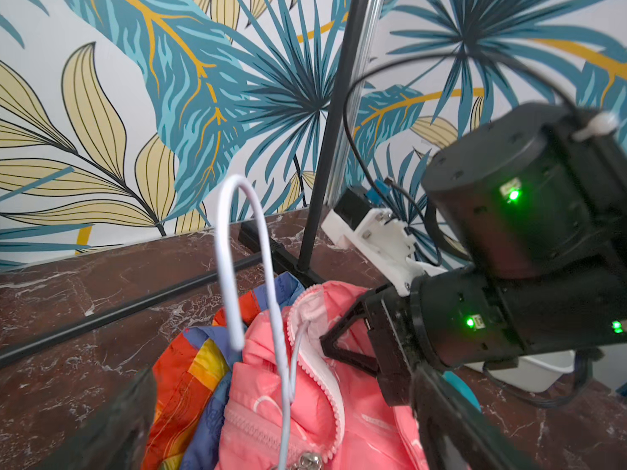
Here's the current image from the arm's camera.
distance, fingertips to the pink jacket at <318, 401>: 0.12 metres
